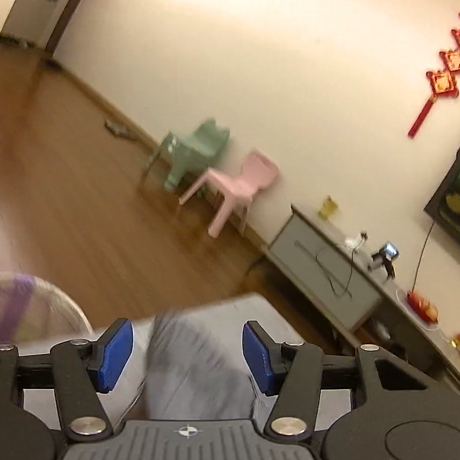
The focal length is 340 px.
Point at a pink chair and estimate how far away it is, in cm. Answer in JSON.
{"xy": [238, 187], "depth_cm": 212.5}
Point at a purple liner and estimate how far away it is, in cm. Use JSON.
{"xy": [15, 310], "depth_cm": 62.1}
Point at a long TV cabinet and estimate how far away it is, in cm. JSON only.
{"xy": [329, 269], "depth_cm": 155.7}
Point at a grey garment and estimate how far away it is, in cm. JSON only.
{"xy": [197, 369], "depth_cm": 40.5}
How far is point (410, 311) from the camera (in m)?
1.35
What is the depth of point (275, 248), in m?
1.76
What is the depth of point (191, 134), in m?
2.57
